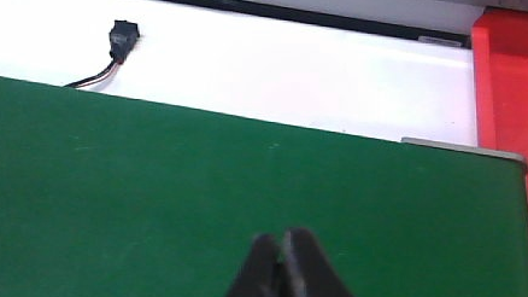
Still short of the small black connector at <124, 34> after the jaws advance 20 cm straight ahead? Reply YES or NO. YES
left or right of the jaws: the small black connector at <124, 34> left
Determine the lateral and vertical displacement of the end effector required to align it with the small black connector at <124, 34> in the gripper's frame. 13.5 cm to the left, then 4.1 cm down
